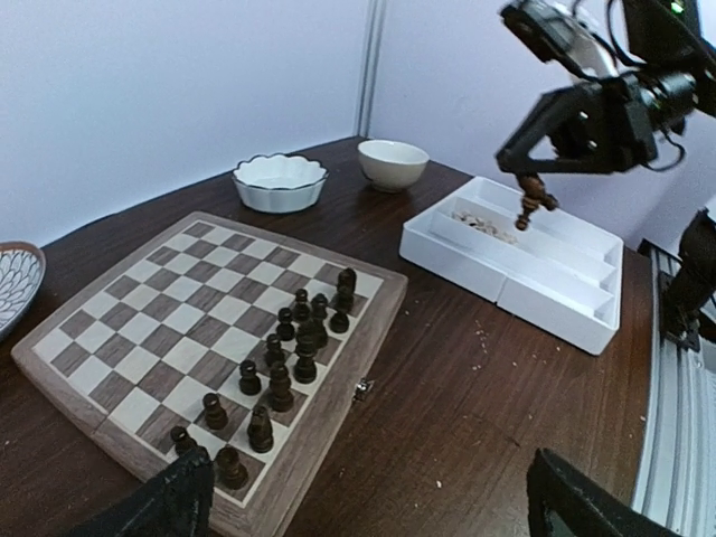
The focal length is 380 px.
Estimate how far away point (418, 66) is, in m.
0.76
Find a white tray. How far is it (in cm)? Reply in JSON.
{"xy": [557, 279], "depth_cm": 43.1}
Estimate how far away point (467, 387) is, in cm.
31.1
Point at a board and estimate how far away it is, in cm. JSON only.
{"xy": [158, 335], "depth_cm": 28.0}
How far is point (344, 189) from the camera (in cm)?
60.2
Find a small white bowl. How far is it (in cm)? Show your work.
Pixel: (394, 165)
Edge pixels: (361, 166), (425, 166)
Span in pixels = 425 - 361 = 64 px
Actual span ≈ 10.0 cm
Depth = focal length * actual span / span in pixels = 380 * 10.0 / 64 = 59.4 cm
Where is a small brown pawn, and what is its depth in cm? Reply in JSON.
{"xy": [232, 472], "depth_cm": 18.9}
